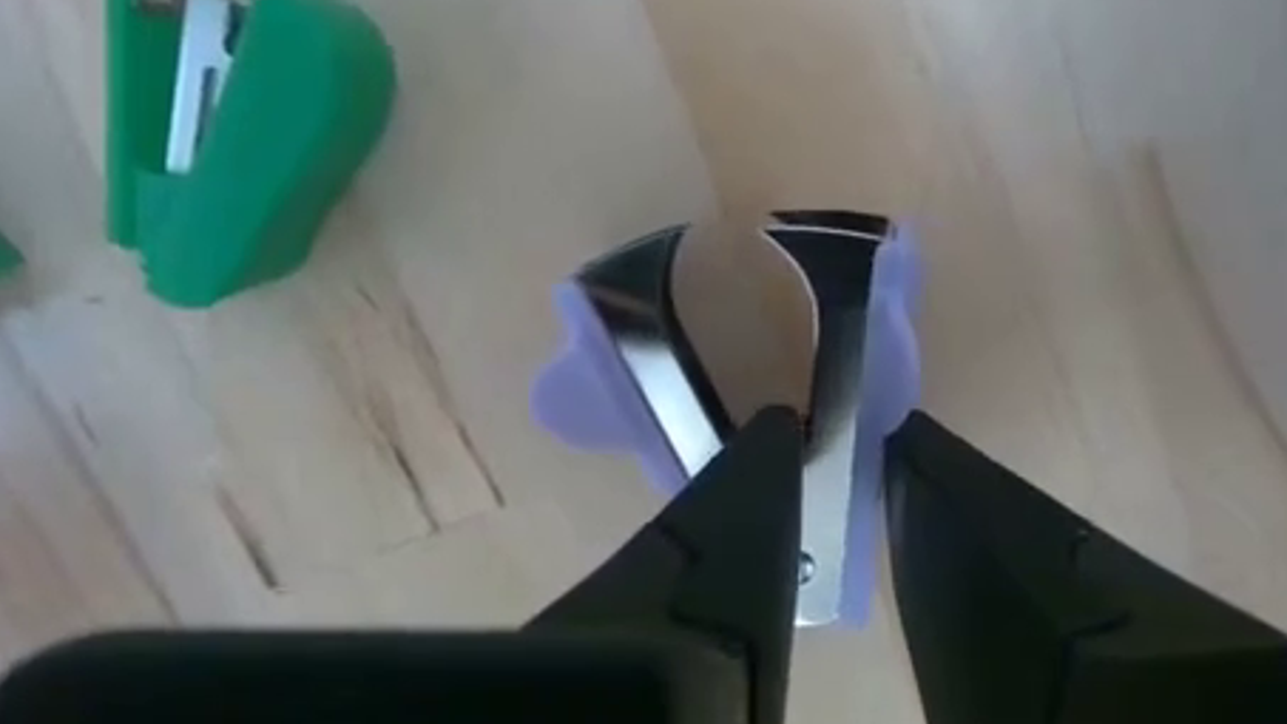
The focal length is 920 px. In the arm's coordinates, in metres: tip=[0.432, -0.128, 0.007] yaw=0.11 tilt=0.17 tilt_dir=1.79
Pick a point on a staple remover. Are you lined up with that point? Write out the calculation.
Staple remover: at (836, 356)
Going straight down, the gripper lands at: (847, 443)
Offset right in the picture ≈ -0.001 m
Offset up in the picture ≈ 0.010 m
Picture right, in the arm's axes = (cos(yaw), sin(yaw)) = (cos(0.11), sin(0.11)) = (0.994, 0.110)
Picture up, in the arm's axes = (-sin(yaw), cos(yaw)) = (-0.110, 0.994)
Move = offset right × picture right + offset up × picture up = -0.001 × (0.994, 0.110) + 0.010 × (-0.110, 0.994) = (-0.002, 0.010) m
New position = tip + move = (0.432, -0.128) + (-0.002, 0.010) = (0.430, -0.118) m
Length of the move = √((-0.002)² + 0.010²) = 0.010 m
Lined up (within 0.02 m)? 0.010 < 0.02, so yes
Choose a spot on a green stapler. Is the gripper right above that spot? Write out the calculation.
Green stapler: at (242, 120)
Going straight down, the gripper lands at: (847, 443)
Offset right in the picture ≈ -0.067 m
Offset up in the picture ≈ 0.039 m
Picture right, in the arm's axes = (cos(yaw), sin(yaw)) = (cos(0.11), sin(0.11)) = (0.994, 0.110)
Picture up, in the arm's axes = (-sin(yaw), cos(yaw)) = (-0.110, 0.994)
Move = offset right × picture right + offset up × picture up = -0.067 × (0.994, 0.110) + 0.039 × (-0.110, 0.994) = (-0.071, 0.031) m
New position = tip + move = (0.432, -0.128) + (-0.071, 0.031) = (0.361, -0.097) m
Length of the move = √((-0.071)² + 0.031²) = 0.077 m
Lined up (within 0.02 m)? 0.077 ≥ 0.02, so no
